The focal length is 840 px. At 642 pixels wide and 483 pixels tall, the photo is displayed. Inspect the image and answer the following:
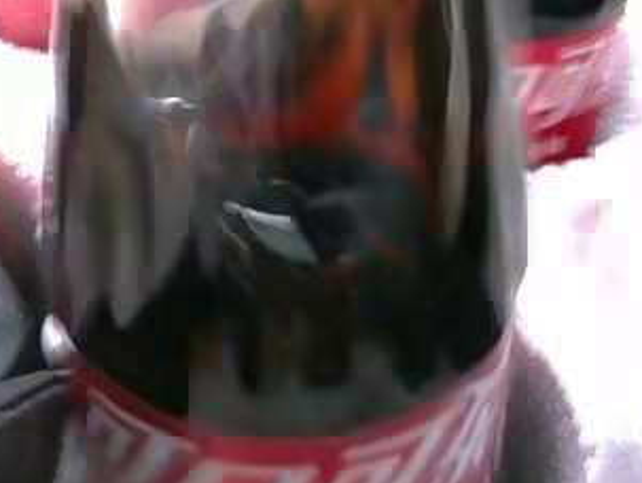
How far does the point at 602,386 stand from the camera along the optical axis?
0.111 m

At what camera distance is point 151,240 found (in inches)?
2.83

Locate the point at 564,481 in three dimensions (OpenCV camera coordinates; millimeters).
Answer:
(30, 30, 101)

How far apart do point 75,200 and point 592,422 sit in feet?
0.230

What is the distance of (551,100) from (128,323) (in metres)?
0.086

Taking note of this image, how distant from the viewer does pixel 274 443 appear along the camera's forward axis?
7.6cm

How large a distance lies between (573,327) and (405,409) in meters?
0.048

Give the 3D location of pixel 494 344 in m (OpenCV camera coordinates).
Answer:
(0.018, 0.011, 0.085)

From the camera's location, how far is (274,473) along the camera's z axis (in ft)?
0.255

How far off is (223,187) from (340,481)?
3.0 centimetres

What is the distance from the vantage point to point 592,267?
126 mm

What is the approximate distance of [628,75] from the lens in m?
0.159

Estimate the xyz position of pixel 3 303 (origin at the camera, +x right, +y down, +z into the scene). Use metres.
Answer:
(-0.042, 0.008, 0.109)

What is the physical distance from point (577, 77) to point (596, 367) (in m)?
0.049

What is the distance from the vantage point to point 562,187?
136 mm

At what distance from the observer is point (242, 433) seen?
0.077 metres

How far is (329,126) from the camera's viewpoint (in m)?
0.072
